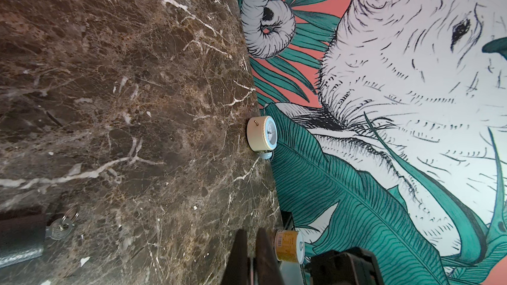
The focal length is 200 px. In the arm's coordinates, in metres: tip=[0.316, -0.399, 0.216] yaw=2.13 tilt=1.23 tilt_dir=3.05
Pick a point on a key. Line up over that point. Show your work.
Key: pixel (59, 228)
Spot straight below the gripper: (66, 227)
Error right in the image ≈ -0.004 m
Error up in the image ≈ 0.000 m
Image right, in the arm's axes = (cos(yaw), sin(yaw)) = (cos(2.13), sin(2.13)) = (-0.531, 0.848)
Image up, in the arm's axes = (-sin(yaw), cos(yaw)) = (-0.848, -0.531)
Move = error right × image right + error up × image up = -0.004 × (-0.531, 0.848) + 0.000 × (-0.848, -0.531) = (0.002, -0.003) m
New position = tip + move = (0.316, -0.399) + (0.002, -0.003) = (0.318, -0.402) m
Distance to move = √(0.002² + (-0.003)²) = 0.004 m
Lined up to begin with (within 0.02 m)? 0.004 < 0.02, so yes
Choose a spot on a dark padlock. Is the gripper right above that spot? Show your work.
Dark padlock: pixel (15, 240)
Spot straight below the gripper: (66, 227)
Error right in the image ≈ -0.032 m
Error up in the image ≈ -0.006 m
Image right, in the arm's axes = (cos(yaw), sin(yaw)) = (cos(2.13), sin(2.13)) = (-0.531, 0.848)
Image up, in the arm's axes = (-sin(yaw), cos(yaw)) = (-0.848, -0.531)
Move = error right × image right + error up × image up = -0.032 × (-0.531, 0.848) + (-0.006) × (-0.848, -0.531) = (0.022, -0.024) m
New position = tip + move = (0.316, -0.399) + (0.022, -0.024) = (0.338, -0.423) m
Distance to move = √(0.022² + (-0.024)²) = 0.033 m
Lined up (within 0.02 m)? 0.033 ≥ 0.02, so no
